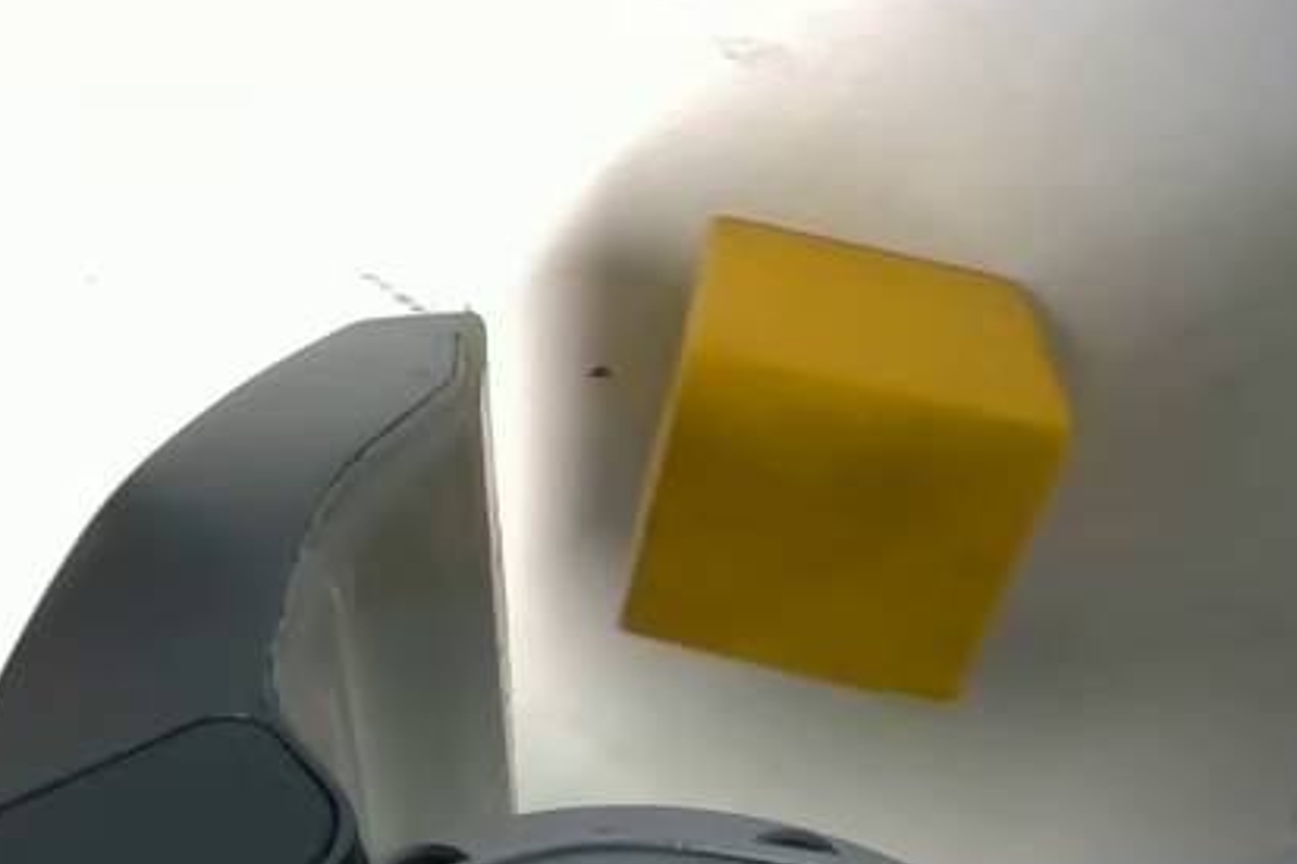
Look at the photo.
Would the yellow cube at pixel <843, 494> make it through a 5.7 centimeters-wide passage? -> yes
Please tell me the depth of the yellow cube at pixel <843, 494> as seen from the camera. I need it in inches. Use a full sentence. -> Relative to the camera, the yellow cube at pixel <843, 494> sits at a depth of 5.2 inches.
